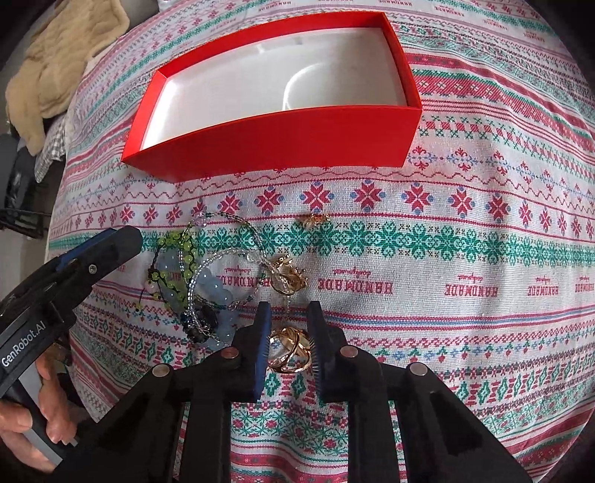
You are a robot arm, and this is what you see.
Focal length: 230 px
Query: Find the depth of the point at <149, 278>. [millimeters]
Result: That's 154 mm.
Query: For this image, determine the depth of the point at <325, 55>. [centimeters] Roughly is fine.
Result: Around 10 cm.
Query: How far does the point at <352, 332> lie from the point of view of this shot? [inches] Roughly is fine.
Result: Depth: 5 in.
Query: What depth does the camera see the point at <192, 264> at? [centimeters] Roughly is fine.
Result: That's 14 cm.
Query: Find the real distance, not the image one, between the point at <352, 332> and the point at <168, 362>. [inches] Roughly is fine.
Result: Estimated: 5 in.
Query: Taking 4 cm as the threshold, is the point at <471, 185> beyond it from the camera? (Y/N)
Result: Y
